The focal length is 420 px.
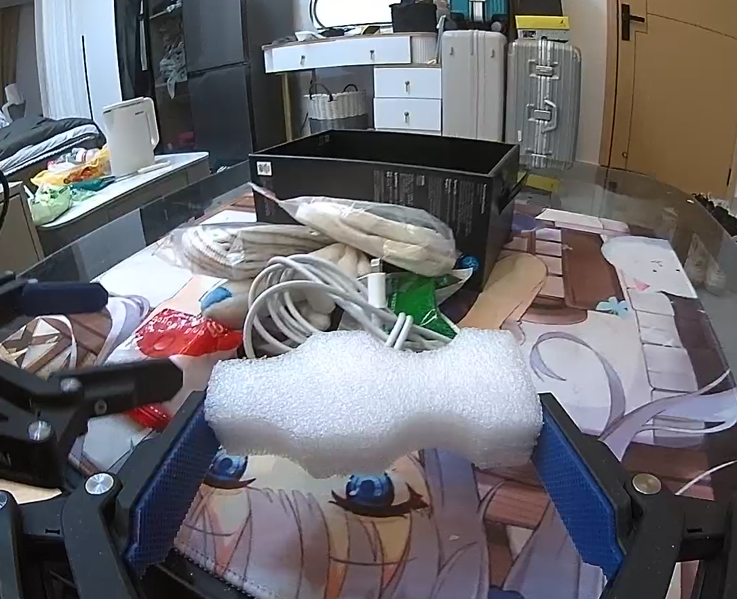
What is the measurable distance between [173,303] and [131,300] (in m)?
0.036

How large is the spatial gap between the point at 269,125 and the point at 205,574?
2473 mm

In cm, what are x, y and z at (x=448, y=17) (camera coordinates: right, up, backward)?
(36.8, 130.8, -159.2)

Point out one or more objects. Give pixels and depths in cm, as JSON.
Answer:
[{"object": "kettle", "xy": [132, 132], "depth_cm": 98.7}, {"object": "white foam block", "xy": [372, 401], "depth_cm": 10.1}]

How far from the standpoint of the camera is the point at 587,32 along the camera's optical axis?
5.472 feet

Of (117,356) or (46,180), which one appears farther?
(46,180)

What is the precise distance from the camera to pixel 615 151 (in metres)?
1.961

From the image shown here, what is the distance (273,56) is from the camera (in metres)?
1.946

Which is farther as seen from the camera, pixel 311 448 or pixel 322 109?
pixel 322 109

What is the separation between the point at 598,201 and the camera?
43.1 centimetres

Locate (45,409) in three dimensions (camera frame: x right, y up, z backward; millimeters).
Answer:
(-101, -35, -98)

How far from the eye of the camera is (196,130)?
2.332 metres

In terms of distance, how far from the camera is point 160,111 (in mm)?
2455

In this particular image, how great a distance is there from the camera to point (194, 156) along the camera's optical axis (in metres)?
1.130

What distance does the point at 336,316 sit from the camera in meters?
0.190

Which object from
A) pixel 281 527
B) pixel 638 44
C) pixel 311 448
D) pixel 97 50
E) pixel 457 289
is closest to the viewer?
pixel 311 448

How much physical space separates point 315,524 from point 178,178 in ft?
3.702

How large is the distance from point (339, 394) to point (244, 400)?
0.99 inches
